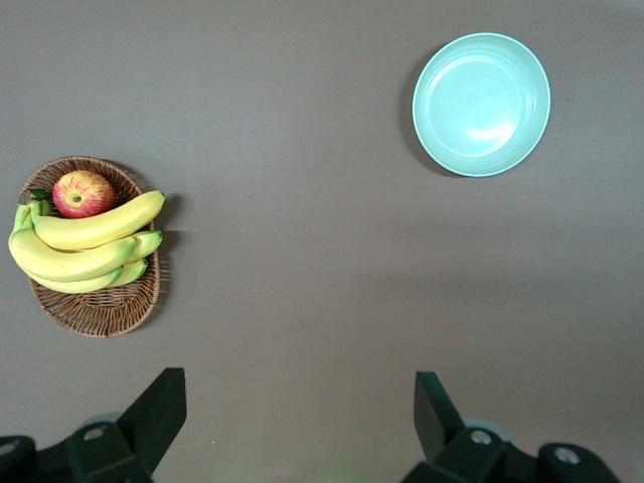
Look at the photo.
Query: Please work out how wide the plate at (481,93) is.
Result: Close to 0.197 m.
